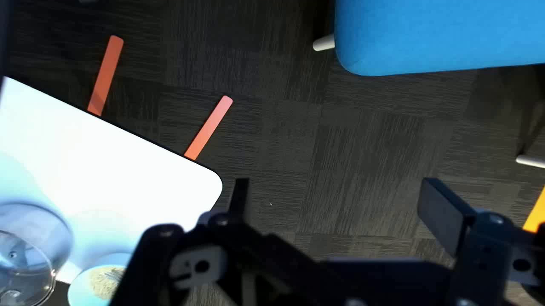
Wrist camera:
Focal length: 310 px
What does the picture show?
It shows a view down past a black gripper to a white table with orange legs and a blue seat on a dark floor.
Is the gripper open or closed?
The gripper is open, with a wide gap between its two black fingers.
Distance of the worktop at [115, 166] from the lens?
Its depth is about 1.8 ft.
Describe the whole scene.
A black gripper is seen from above a dark, textured floor. On the left is a white tabletop with orange legs, holding a clear round container and a pale round dish with something in it. A blue padded seat with pale legs is at the top right, and a bit of something yellow-orange shows at the right edge.
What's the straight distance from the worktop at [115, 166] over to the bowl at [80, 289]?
That's roughly 0.8 ft.
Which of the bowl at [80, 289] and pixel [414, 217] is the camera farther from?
Pixel [414, 217] sits farther back.
